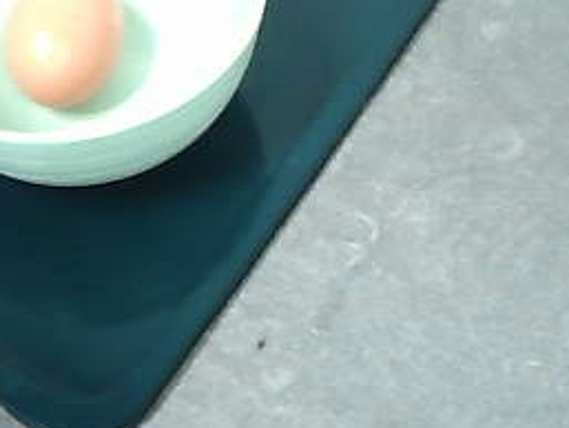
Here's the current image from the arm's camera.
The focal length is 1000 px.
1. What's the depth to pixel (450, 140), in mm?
376mm
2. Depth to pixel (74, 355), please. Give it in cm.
32cm
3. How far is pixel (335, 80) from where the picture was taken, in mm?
389mm
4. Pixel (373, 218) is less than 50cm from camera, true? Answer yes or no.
yes
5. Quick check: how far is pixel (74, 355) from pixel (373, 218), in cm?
11cm
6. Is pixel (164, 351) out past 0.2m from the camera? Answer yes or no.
yes
